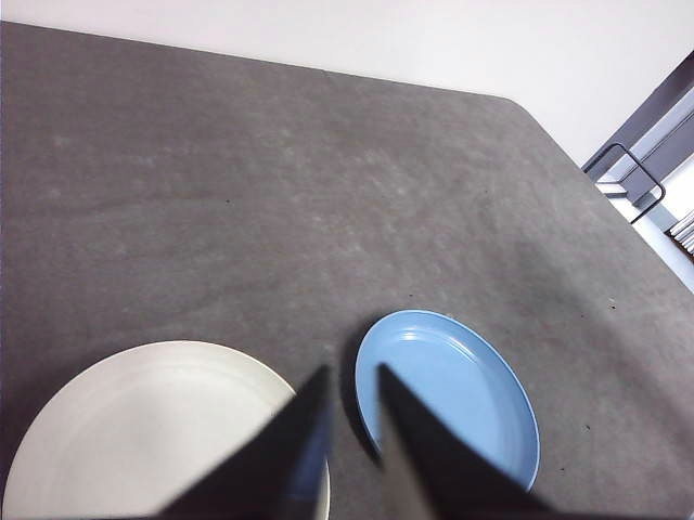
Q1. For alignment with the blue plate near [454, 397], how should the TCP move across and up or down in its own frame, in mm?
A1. 99mm right; 231mm down

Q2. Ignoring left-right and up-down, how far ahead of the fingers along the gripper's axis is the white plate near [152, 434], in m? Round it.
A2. 0.18m

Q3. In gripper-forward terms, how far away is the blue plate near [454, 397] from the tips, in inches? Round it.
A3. 12in

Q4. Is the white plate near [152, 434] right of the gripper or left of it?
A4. left

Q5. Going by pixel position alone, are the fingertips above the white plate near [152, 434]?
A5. yes

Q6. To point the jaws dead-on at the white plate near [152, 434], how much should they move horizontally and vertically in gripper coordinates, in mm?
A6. 146mm left; 169mm down

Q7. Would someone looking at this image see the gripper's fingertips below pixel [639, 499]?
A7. no

